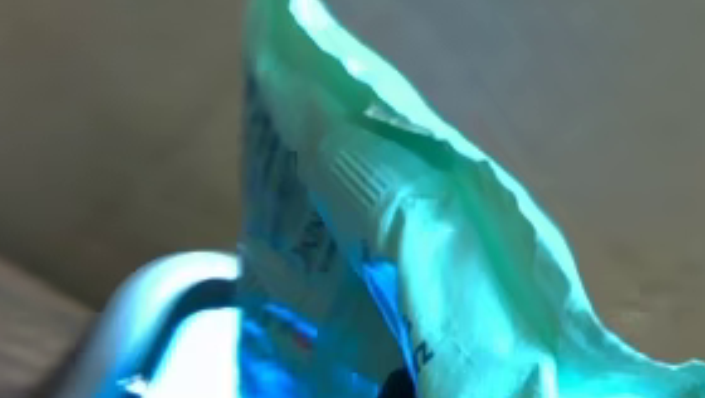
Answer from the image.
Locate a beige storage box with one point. I don't see a beige storage box.
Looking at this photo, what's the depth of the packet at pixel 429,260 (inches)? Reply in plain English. Approximately 3.3 in.
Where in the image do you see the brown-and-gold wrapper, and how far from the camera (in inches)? This image doesn't seem to have a brown-and-gold wrapper in it.
